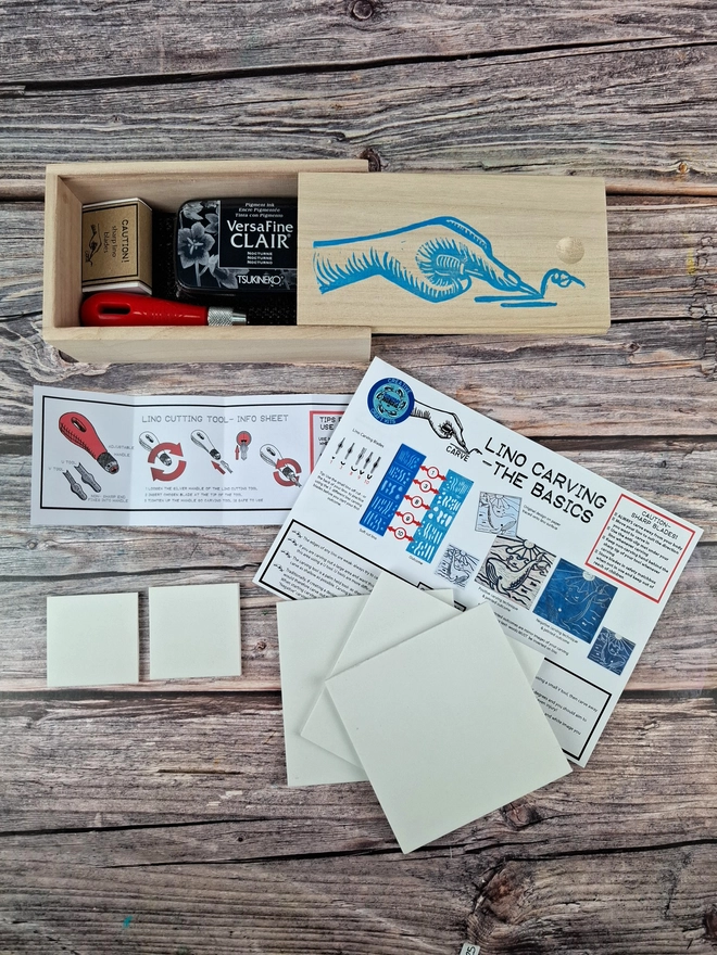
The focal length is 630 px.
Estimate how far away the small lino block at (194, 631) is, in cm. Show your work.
Opposite edges: (194, 585), (194, 678)
Real span ≈ 5.2 cm
Span in pixels = 678 − 585 = 93 px
Depth = focal length × real span / span in pixels = 630 × 5.2 / 93 = 35.2 cm
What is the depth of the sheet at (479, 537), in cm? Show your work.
Opposite edges: (311, 470), (645, 647)
Real span ≈ 21.3 cm
Span in pixels = √((645 − 311)² + (647 − 470)²) = 378 px
Depth = focal length × real span / span in pixels = 630 × 21.3 / 378 = 35.5 cm
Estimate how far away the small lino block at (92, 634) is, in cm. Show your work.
Opposite edges: (92, 594), (92, 686)
Real span ≈ 5.2 cm
Span in pixels = 686 − 594 = 92 px
Depth = focal length × real span / span in pixels = 630 × 5.2 / 92 = 35.6 cm
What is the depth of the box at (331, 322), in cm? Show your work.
Opposite edges: (42, 261), (609, 261)
Real span ≈ 31.5 cm
Span in pixels = 609 − 42 = 567 px
Depth = focal length × real span / span in pixels = 630 × 31.5 / 567 = 35.0 cm
